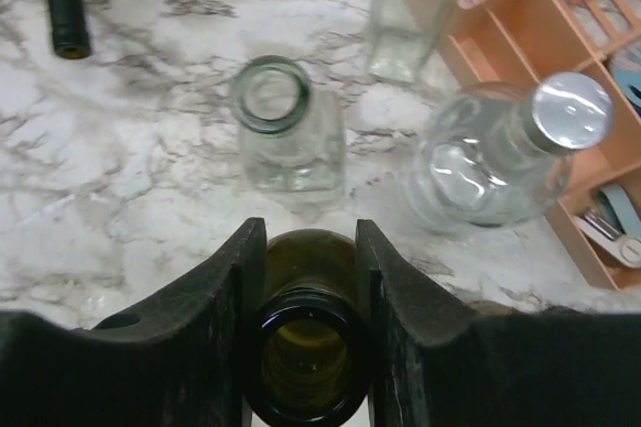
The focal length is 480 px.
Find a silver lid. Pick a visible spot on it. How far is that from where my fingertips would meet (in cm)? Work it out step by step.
Where the fingertips would meet: at (315, 229), depth ≈ 14.9 cm
Silver lid: at (567, 107), depth ≈ 19.1 cm
Ahead = object depth - fingertip depth = 19.1 - 14.9 = 4.2 cm
Right of the fingertips ≈ 10.0 cm
Down from the fingertips ≈ -4.3 cm
Straight-line distance = √(ahead² + right² + down²) = √(4.2² + 10.0² + (-4.3)²) = 11.7 cm
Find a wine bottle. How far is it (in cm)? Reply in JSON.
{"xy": [304, 346], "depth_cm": 10.9}
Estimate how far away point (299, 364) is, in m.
0.107
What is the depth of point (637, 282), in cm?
36.4
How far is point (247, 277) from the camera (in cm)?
9.6
